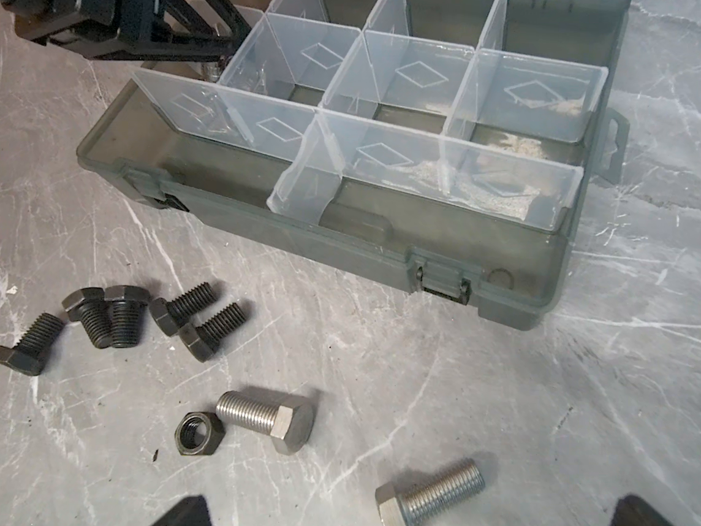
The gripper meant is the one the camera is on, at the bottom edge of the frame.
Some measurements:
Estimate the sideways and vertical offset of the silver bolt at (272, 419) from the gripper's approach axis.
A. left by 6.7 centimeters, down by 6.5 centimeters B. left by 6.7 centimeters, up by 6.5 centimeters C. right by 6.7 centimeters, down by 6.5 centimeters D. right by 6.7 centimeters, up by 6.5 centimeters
A.
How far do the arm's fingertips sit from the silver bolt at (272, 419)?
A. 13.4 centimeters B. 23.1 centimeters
A.
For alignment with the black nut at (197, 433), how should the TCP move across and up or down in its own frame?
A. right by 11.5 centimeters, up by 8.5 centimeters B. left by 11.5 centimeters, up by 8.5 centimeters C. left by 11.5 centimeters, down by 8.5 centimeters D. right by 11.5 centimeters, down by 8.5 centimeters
C.
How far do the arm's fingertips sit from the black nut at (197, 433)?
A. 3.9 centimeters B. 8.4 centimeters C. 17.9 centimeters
C.
